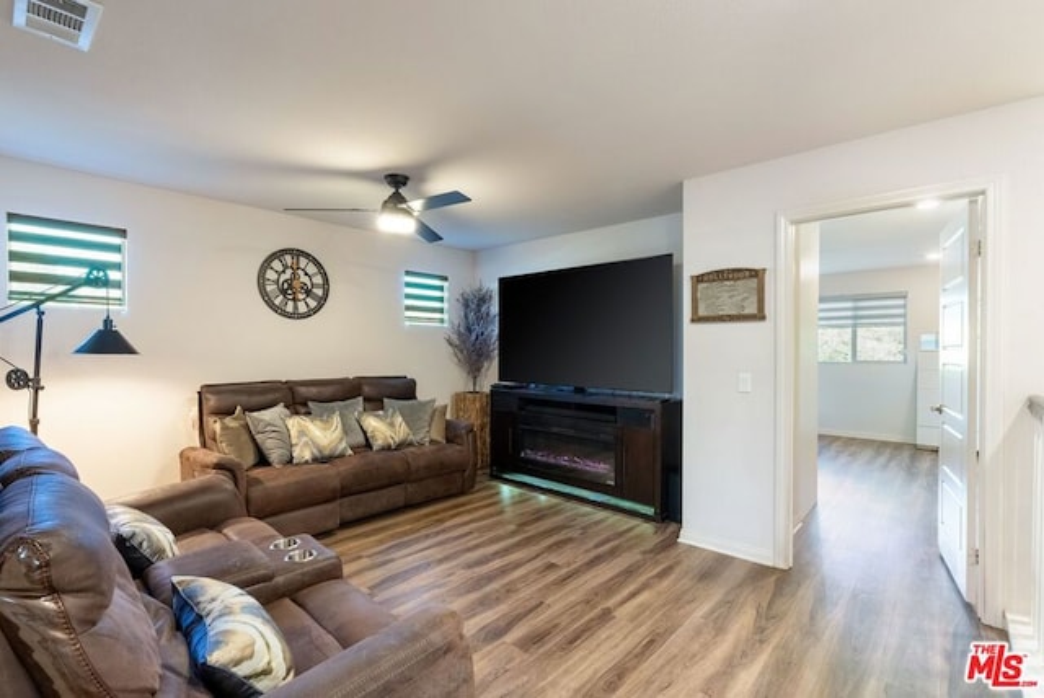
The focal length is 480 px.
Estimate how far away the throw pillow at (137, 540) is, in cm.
180.7
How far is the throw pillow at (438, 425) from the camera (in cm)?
461.7
